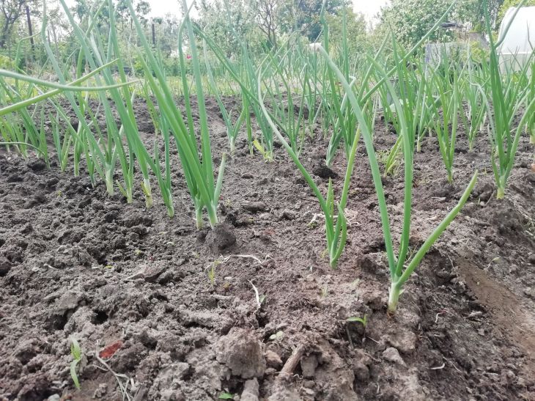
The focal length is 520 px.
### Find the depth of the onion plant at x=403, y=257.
Maybe 57.6 cm.

